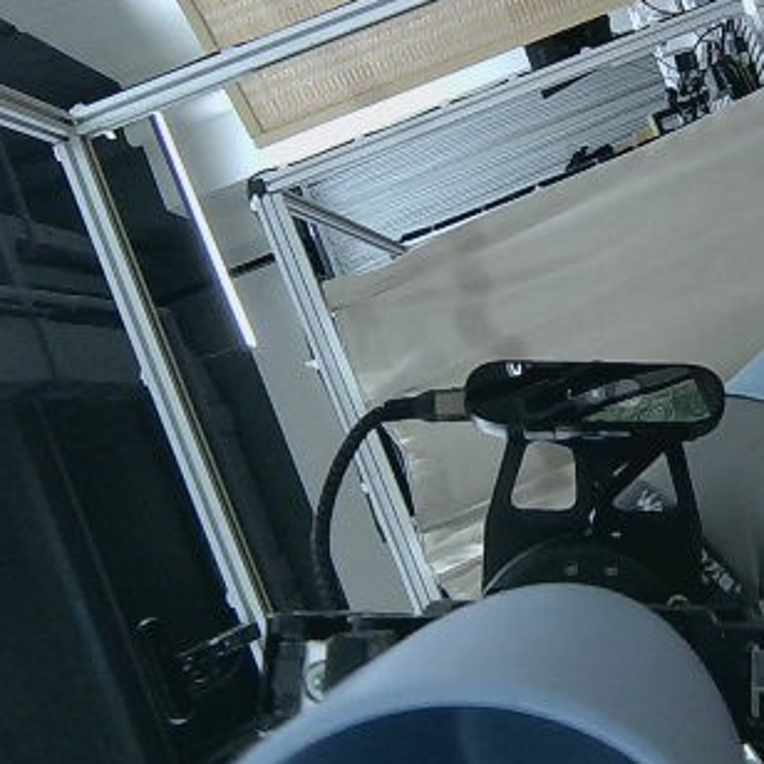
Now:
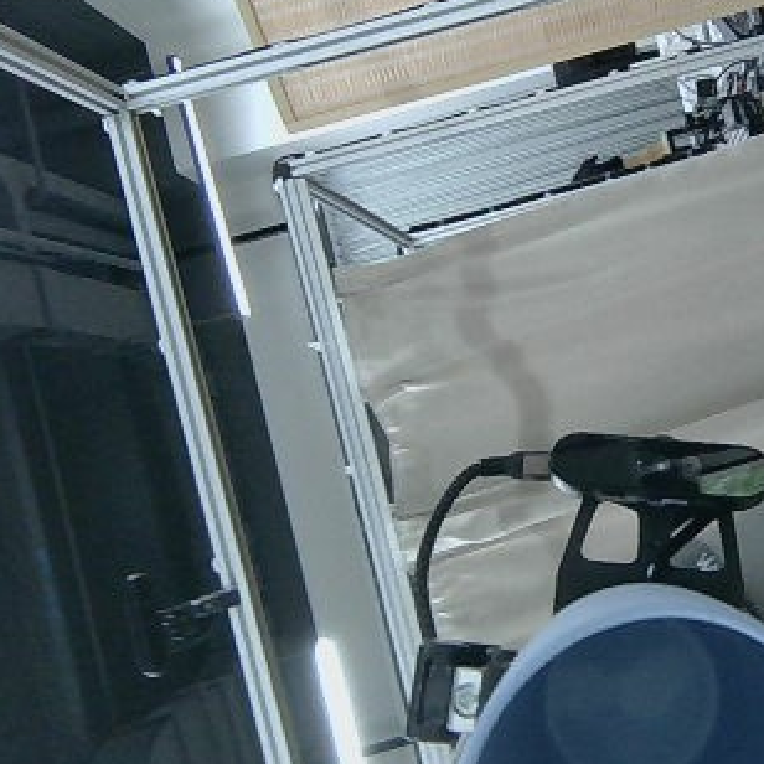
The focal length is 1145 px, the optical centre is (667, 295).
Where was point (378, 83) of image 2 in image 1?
[343, 85]
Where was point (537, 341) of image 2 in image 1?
[541, 332]
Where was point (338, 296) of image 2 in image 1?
[330, 310]
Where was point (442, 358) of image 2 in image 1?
[445, 361]
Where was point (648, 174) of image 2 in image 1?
[635, 153]
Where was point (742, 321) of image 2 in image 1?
[750, 286]
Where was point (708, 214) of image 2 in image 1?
[701, 180]
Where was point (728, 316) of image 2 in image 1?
[734, 283]
